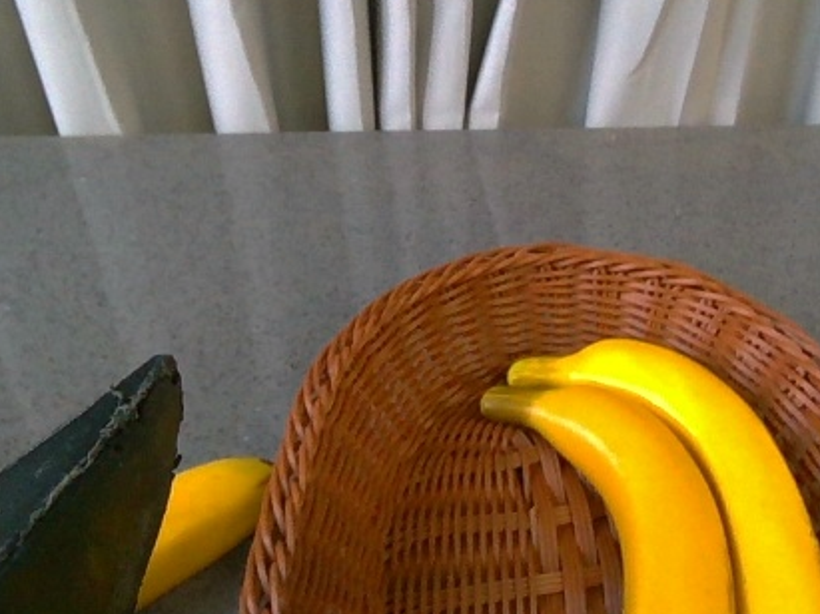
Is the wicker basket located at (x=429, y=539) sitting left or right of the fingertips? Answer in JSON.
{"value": "left"}

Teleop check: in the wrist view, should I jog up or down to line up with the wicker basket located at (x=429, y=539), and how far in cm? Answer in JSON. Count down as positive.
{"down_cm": 22.1}

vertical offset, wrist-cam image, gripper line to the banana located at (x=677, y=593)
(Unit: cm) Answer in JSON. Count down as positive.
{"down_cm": 17.6}

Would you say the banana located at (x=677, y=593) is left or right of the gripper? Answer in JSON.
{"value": "right"}

